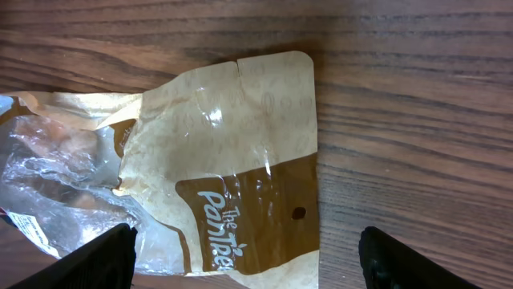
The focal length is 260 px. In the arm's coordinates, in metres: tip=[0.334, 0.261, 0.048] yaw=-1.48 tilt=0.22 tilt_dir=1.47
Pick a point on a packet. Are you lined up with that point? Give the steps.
Packet: pixel (218, 175)
Going straight down, the gripper lands at: (265, 201)
Error right in the picture: about -0.020 m
Error up in the picture: about 0.013 m
Picture right, in the arm's axes = (cos(yaw), sin(yaw)) = (cos(-1.48), sin(-1.48)) = (0.091, -0.996)
Picture up, in the arm's axes = (-sin(yaw), cos(yaw)) = (0.996, 0.091)
Move = error right * picture right + error up * picture up = -0.020 * (0.091, -0.996) + 0.013 * (0.996, 0.091) = (0.011, 0.021) m
New position = tip + move = (0.334, 0.261) + (0.011, 0.021) = (0.345, 0.282) m
Length of the move = sqrt(0.011^2 + 0.021^2) = 0.024 m
Lined up (within 0.02 m)? 0.024 >= 0.02, so no
